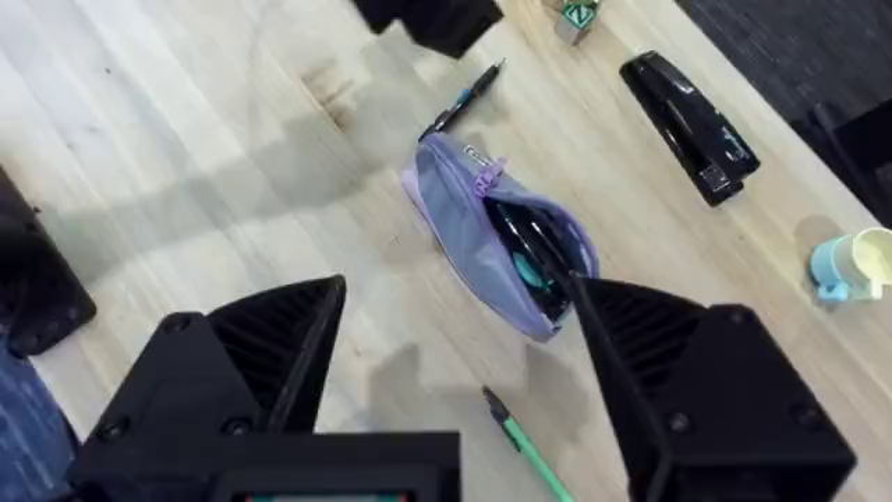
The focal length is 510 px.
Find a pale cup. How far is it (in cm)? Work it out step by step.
Position in the image: (852, 265)
Endpoints: (848, 234), (853, 300)
Apparent size = sqrt((853 - 848)^2 + (300 - 234)^2) = 66 px
True size ≈ 6.3 cm
Depth = focal length * true size / apparent size = 510 * 6.3 / 66 = 48.7 cm
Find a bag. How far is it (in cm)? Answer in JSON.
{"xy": [467, 229], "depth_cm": 44.0}
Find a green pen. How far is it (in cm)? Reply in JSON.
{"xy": [527, 445], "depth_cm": 47.7}
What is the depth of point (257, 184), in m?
0.518
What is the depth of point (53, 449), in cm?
123.0
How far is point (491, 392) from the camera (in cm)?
48.9
